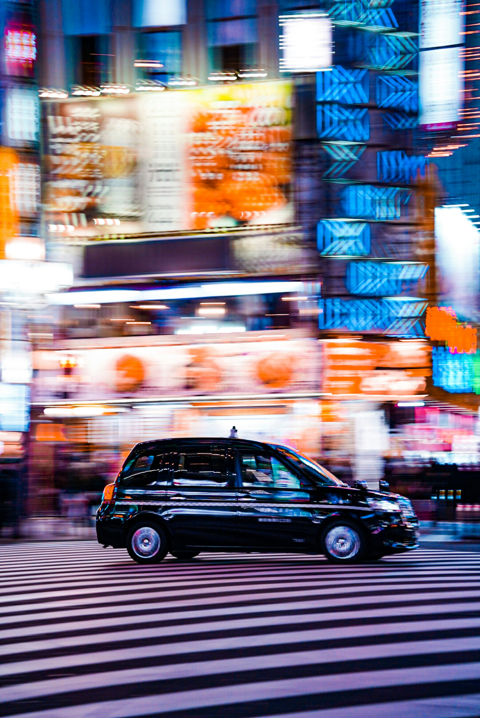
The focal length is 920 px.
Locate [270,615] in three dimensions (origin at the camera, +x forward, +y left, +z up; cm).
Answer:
(802, -27, -225)

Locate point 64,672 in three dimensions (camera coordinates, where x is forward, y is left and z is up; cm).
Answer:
(613, 117, -210)

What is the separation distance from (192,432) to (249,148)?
7.60 metres

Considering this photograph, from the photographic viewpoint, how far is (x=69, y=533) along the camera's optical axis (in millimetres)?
17562

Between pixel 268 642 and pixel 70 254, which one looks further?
pixel 70 254

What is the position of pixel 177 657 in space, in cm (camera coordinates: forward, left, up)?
(644, 44, -210)

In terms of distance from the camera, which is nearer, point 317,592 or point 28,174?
point 317,592

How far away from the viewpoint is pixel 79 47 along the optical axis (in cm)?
2528

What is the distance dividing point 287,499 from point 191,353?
12.5 meters

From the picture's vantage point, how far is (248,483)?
1220cm

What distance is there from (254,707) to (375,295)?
21.7 meters

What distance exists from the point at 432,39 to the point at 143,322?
39.1ft

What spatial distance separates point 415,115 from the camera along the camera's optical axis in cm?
2752

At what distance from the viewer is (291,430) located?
77.8ft

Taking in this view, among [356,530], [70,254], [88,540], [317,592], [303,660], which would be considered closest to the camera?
[303,660]

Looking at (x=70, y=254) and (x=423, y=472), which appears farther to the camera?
(x=70, y=254)

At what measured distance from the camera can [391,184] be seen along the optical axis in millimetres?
27078

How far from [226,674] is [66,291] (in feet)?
64.7

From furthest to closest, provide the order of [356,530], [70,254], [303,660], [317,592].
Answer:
1. [70,254]
2. [356,530]
3. [317,592]
4. [303,660]

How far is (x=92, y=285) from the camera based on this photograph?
24453 mm

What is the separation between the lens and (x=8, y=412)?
25484mm

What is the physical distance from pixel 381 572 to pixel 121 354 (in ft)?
48.6

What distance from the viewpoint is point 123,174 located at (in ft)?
80.8
